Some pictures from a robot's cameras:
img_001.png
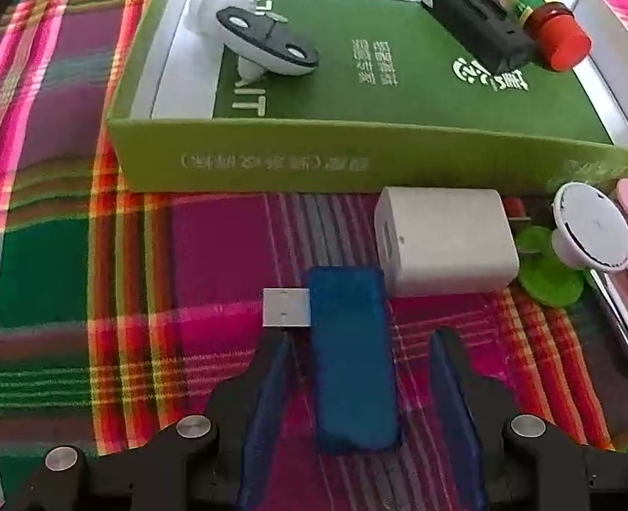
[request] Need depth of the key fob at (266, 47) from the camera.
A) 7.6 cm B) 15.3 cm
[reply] B)
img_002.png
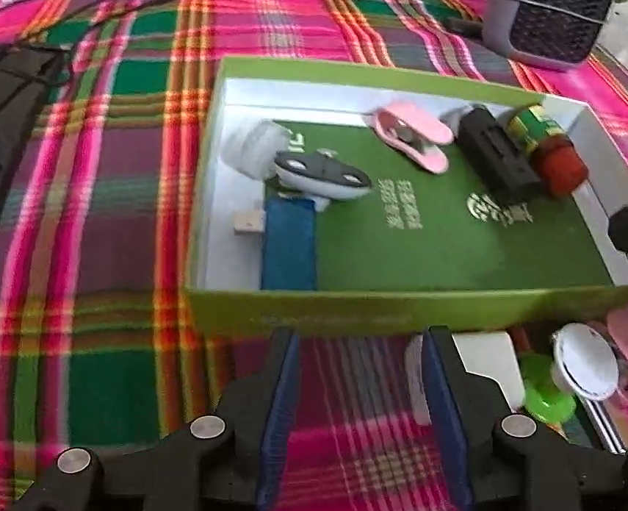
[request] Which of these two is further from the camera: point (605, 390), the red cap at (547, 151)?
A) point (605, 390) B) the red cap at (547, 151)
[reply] B)
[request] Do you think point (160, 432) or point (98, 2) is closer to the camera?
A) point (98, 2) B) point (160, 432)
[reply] B)
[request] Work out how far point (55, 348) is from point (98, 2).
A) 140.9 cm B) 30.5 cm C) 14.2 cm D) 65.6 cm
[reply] B)
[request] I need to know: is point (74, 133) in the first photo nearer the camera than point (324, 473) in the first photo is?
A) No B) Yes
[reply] A)
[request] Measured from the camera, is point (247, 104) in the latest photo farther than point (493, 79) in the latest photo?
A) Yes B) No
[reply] B)
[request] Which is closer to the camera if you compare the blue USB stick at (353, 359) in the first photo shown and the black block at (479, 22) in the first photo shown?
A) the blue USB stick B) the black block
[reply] A)
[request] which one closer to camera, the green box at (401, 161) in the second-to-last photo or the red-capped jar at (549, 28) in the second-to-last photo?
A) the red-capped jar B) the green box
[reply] B)
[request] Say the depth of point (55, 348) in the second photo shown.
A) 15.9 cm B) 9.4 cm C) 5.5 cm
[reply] A)
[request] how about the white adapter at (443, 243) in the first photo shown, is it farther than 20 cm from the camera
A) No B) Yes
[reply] A)
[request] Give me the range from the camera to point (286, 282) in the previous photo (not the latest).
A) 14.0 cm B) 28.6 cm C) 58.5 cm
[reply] A)
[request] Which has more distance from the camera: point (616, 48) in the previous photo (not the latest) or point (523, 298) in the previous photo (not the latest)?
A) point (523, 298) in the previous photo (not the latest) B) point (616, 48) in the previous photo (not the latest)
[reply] B)
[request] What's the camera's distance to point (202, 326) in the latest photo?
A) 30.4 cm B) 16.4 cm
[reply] B)
